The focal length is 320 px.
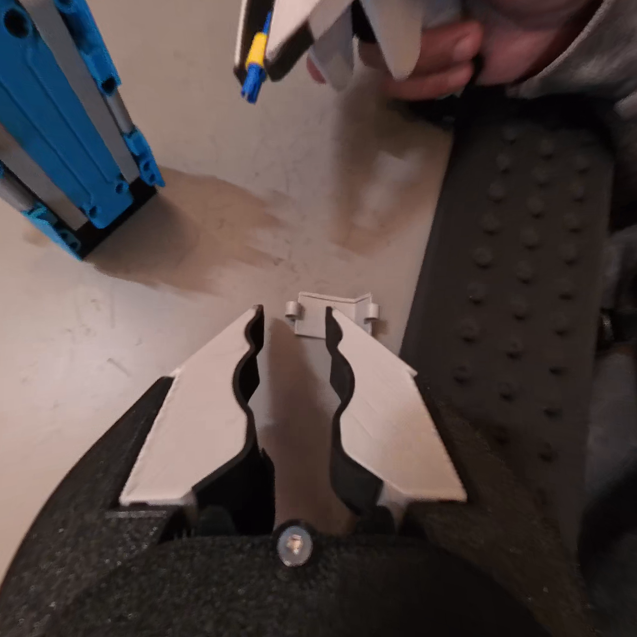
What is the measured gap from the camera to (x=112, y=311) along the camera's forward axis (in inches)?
6.09

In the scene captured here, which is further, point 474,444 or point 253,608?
point 474,444

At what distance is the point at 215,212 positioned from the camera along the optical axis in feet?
0.59

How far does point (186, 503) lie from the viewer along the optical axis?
0.06m

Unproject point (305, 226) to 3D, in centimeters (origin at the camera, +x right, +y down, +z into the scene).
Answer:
(-0.9, -5.2, 18.8)

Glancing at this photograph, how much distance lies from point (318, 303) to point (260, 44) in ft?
0.35

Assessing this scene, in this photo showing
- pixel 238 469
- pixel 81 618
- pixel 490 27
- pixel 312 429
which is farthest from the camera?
pixel 490 27

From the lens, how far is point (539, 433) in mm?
156

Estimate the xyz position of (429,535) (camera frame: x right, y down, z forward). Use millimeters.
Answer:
(20, 39, 56)

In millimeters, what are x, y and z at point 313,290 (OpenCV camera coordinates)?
(-4, -15, 178)

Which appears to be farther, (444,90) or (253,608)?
(444,90)

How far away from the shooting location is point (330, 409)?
161 millimetres

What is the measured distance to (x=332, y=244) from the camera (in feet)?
0.62

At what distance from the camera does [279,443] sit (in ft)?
0.50

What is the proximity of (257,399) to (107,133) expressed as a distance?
0.13 meters

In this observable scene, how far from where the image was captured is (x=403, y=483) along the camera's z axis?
0.06 meters

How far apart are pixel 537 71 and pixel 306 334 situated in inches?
7.82

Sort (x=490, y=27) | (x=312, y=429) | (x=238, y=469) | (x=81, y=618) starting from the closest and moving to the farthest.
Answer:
(x=81, y=618), (x=238, y=469), (x=312, y=429), (x=490, y=27)

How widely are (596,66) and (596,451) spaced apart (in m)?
0.21

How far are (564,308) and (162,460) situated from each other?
20.3 centimetres

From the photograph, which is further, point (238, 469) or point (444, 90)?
point (444, 90)

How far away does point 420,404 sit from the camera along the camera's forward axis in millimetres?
84

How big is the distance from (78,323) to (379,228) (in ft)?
0.56
